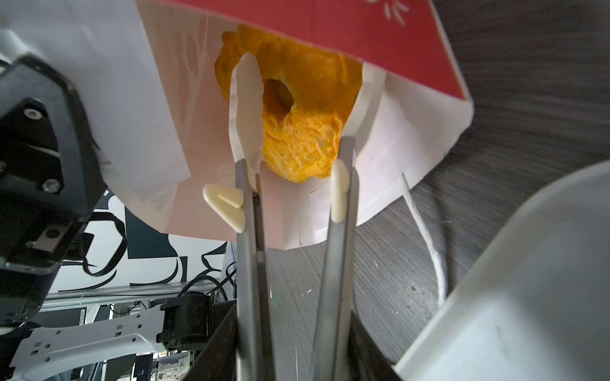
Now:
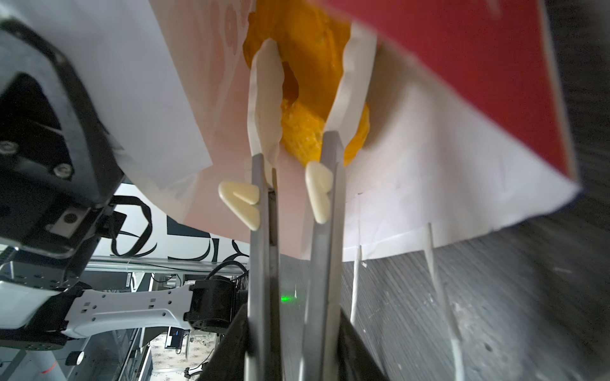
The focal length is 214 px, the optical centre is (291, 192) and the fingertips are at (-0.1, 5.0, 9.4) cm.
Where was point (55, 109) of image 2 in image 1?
[55, 128]
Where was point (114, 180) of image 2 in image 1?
[99, 193]
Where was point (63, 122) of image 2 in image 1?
[60, 140]
